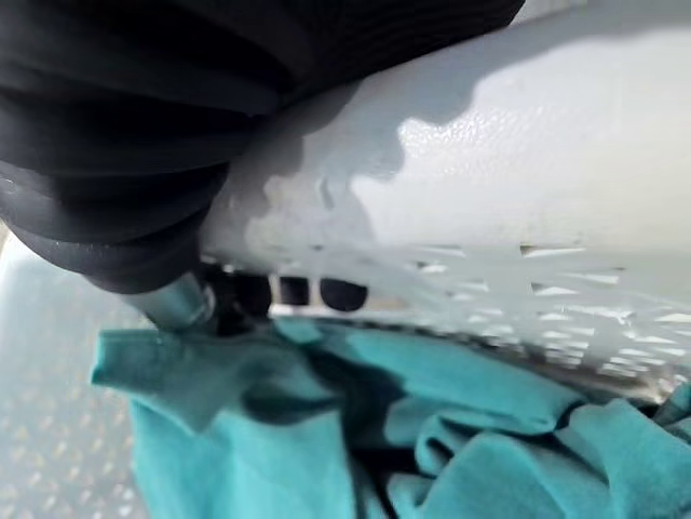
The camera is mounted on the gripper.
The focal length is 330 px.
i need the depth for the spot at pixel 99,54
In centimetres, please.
3.4 cm

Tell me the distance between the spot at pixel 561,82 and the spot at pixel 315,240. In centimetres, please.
5.1 cm

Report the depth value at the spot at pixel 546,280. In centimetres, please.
6.3 cm

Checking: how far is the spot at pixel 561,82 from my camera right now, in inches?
1.7 in

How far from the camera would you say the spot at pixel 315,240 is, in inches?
3.0 in

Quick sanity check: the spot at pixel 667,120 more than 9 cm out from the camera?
No

